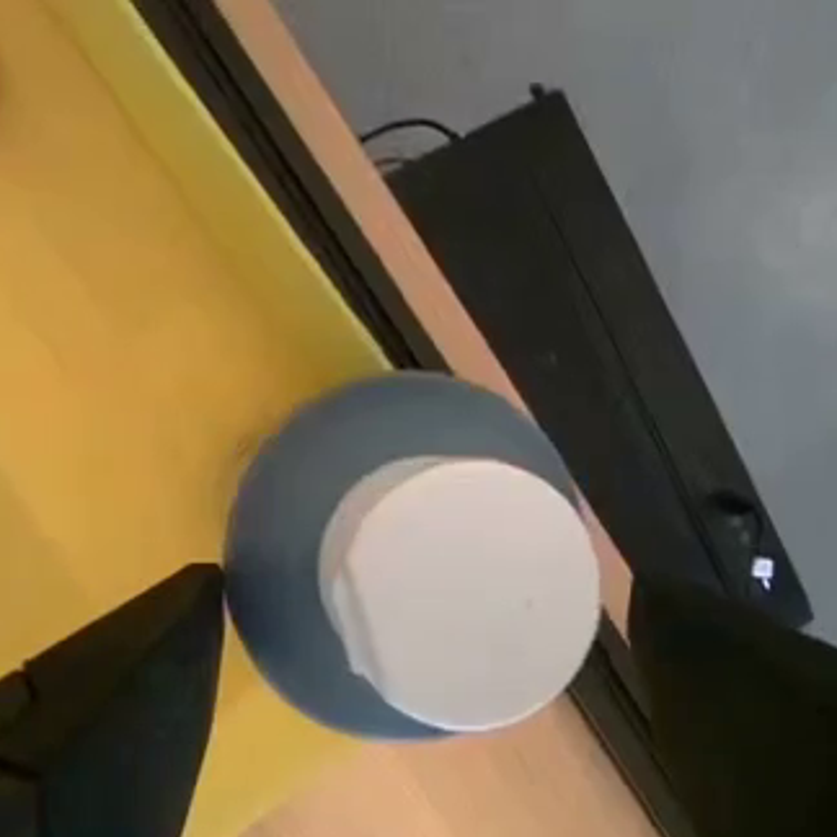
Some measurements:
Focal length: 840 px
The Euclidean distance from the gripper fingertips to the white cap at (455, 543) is 0.027 m.
